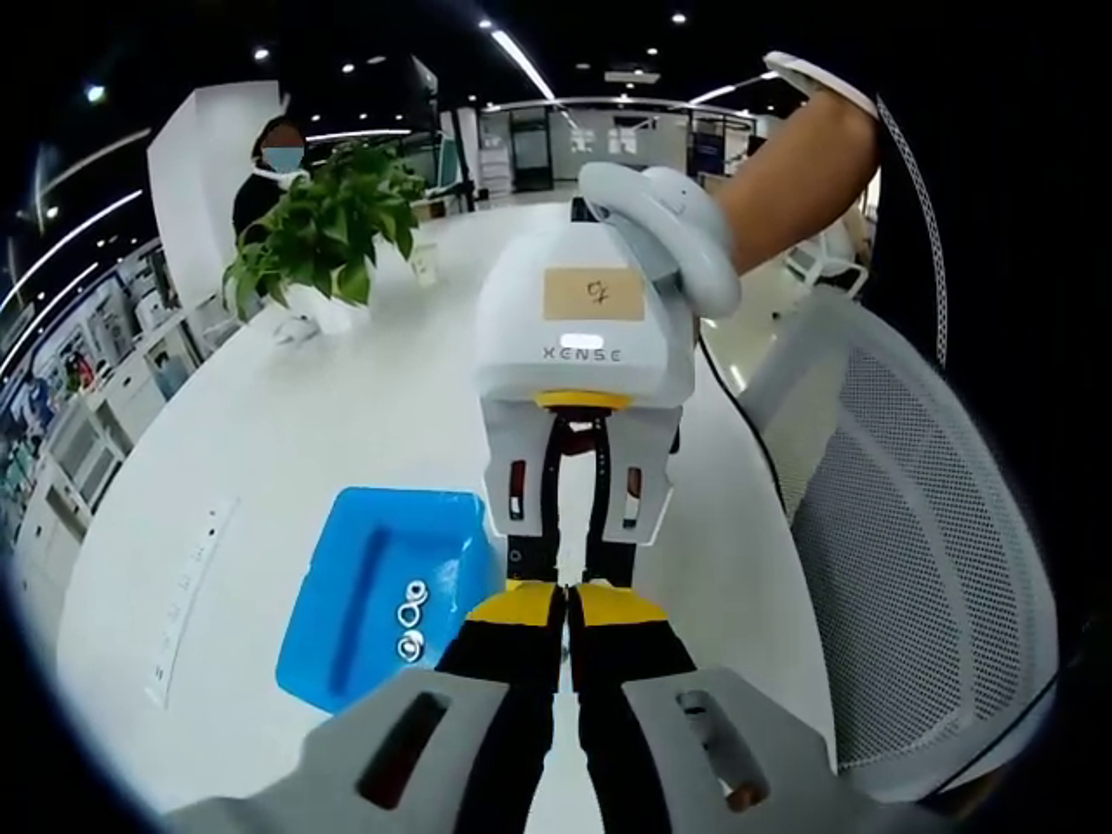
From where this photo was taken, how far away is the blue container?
Roughly 268 millimetres
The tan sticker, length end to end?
Roughly 26 millimetres
